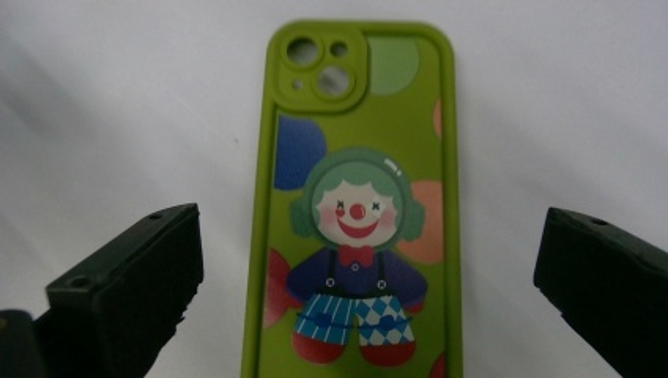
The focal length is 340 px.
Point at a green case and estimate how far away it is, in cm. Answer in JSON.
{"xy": [353, 307], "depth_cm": 11.9}
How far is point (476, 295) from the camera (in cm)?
12.7
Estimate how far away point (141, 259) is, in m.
0.063
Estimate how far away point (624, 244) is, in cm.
6.7
